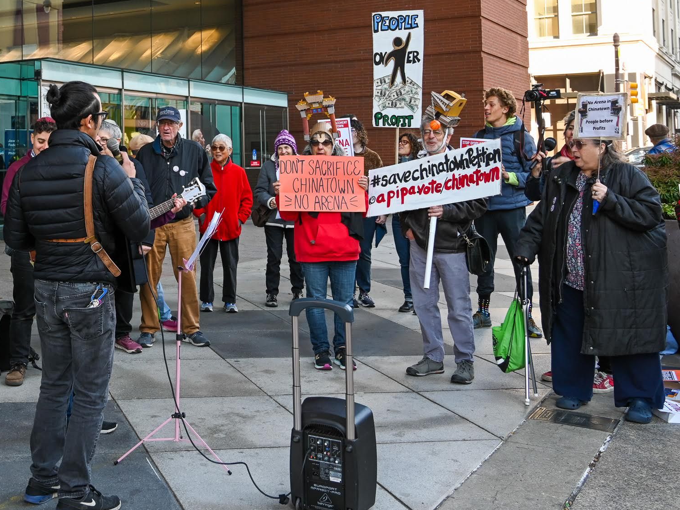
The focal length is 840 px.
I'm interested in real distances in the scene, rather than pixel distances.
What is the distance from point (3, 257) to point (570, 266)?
409 inches

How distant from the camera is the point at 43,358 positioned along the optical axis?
13.8ft

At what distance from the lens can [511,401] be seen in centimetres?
609

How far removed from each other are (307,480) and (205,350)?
12.3 feet

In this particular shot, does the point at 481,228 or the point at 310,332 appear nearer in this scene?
the point at 310,332

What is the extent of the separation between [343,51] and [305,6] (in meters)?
1.86

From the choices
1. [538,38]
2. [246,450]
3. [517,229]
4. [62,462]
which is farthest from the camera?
[538,38]

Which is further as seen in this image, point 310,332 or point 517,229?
point 517,229

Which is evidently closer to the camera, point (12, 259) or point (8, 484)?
point (8, 484)

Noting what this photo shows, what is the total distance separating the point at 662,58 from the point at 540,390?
45.9 meters

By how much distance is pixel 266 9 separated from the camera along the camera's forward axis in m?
24.8

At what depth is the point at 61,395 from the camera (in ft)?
13.9

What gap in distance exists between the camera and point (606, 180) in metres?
5.64

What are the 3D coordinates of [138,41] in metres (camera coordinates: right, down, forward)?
(-5.18, -5.47, 21.64)

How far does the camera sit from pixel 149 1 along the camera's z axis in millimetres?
22110

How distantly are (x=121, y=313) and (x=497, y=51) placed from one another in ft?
57.8

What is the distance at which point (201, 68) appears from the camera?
78.5 feet

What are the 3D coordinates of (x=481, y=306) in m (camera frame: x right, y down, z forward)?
(1.47, 0.54, 8.71)

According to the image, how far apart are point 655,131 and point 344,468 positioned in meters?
7.42

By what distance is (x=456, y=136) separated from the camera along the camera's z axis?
72.9ft

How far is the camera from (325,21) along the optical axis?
23.9 meters

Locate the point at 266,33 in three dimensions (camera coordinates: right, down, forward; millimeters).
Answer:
(-2152, -6538, 24776)

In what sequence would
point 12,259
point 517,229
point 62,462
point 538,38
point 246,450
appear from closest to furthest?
point 62,462, point 246,450, point 12,259, point 517,229, point 538,38
